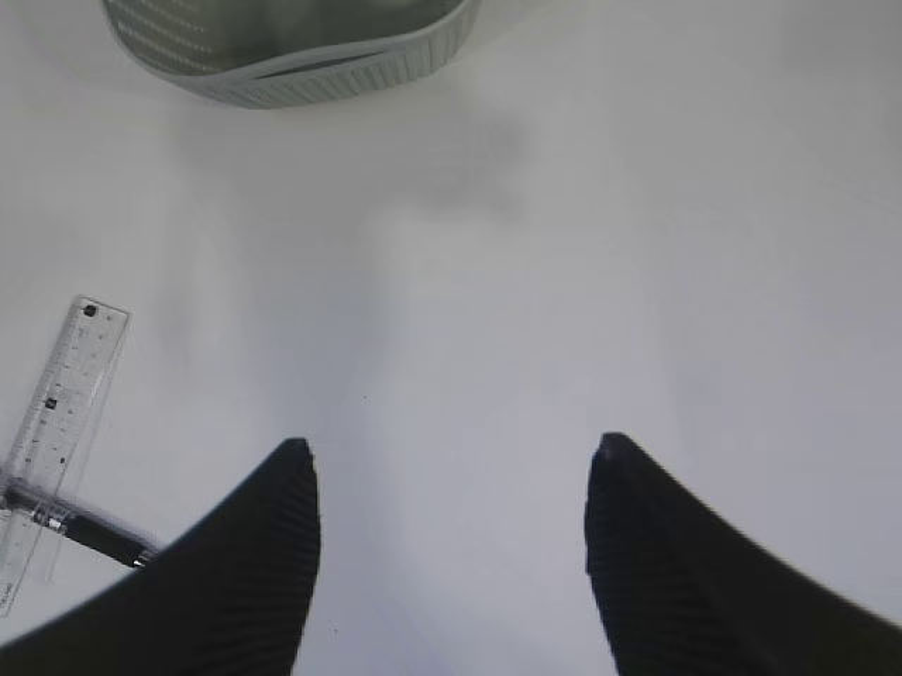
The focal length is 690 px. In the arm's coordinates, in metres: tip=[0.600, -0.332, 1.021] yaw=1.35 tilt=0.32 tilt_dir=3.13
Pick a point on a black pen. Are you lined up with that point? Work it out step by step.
Black pen: at (85, 533)
Where the gripper would land: (470, 312)
Gap right in the picture: about -0.192 m
Gap up in the picture: about -0.109 m
Picture right, in the arm's axes = (cos(yaw), sin(yaw)) = (cos(1.35), sin(1.35)) = (0.219, 0.976)
Picture up, in the arm's axes = (-sin(yaw), cos(yaw)) = (-0.976, 0.219)
Move = gap right * picture right + gap up * picture up = -0.192 * (0.219, 0.976) + (-0.109) * (-0.976, 0.219) = (0.064, -0.211) m
New position = tip + move = (0.600, -0.332) + (0.064, -0.211) = (0.664, -0.543) m
Distance to move = sqrt(0.064^2 + (-0.211)^2) = 0.220 m
Lined up (within 0.02 m)? 0.220 >= 0.02, so no
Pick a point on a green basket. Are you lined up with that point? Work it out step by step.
Green basket: at (298, 58)
Where the gripper would land: (470, 312)
Gap right in the picture: about -0.058 m
Gap up in the picture: about 0.101 m
Picture right, in the arm's axes = (cos(yaw), sin(yaw)) = (cos(1.35), sin(1.35)) = (0.219, 0.976)
Picture up, in the arm's axes = (-sin(yaw), cos(yaw)) = (-0.976, 0.219)
Move = gap right * picture right + gap up * picture up = -0.058 * (0.219, 0.976) + 0.101 * (-0.976, 0.219) = (-0.111, -0.034) m
New position = tip + move = (0.600, -0.332) + (-0.111, -0.034) = (0.489, -0.366) m
Distance to move = sqrt((-0.111)^2 + (-0.034)^2) = 0.116 m
Lined up (within 0.02 m)? 0.116 >= 0.02, so no
